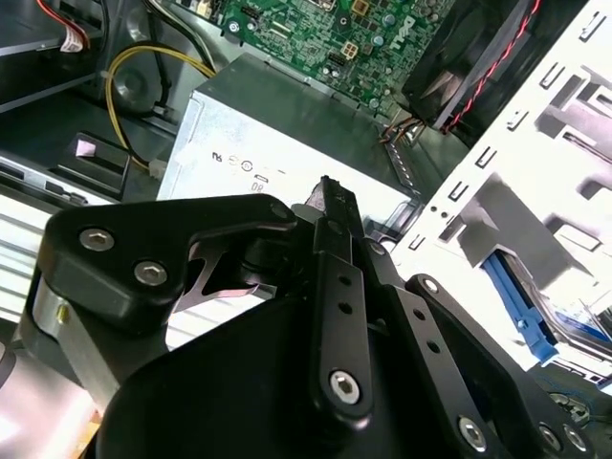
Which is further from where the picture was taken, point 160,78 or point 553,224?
point 553,224

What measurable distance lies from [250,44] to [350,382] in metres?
0.31

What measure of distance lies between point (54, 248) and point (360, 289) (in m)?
0.07

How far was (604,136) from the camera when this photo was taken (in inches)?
13.42

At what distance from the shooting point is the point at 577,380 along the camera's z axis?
69.25 inches

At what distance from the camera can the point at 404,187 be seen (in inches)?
8.94

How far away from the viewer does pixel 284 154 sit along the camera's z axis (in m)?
0.21

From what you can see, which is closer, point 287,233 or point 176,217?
point 176,217

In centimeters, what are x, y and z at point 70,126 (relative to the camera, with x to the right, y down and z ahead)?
(-17.9, -7.6, 28.7)

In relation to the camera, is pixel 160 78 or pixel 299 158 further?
pixel 160 78

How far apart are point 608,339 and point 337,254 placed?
13.42 inches

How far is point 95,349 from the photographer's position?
0.07 m

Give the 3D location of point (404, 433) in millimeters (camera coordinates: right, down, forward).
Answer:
(19, 38, 70)

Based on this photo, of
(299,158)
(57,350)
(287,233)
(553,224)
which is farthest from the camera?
(553,224)

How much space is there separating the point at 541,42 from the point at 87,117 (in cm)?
31.8

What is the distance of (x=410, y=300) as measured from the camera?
100 mm

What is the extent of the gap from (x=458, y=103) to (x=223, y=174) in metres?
0.13

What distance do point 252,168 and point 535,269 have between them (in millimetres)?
225

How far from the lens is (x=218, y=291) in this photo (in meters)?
0.11

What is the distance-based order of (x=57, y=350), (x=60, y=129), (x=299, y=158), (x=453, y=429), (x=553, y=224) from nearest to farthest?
(x=453, y=429), (x=57, y=350), (x=299, y=158), (x=60, y=129), (x=553, y=224)

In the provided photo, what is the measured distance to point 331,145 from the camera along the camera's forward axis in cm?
22.5

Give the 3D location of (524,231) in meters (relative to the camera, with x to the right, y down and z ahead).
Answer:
(0.185, 0.005, 0.317)

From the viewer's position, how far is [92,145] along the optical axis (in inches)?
8.47
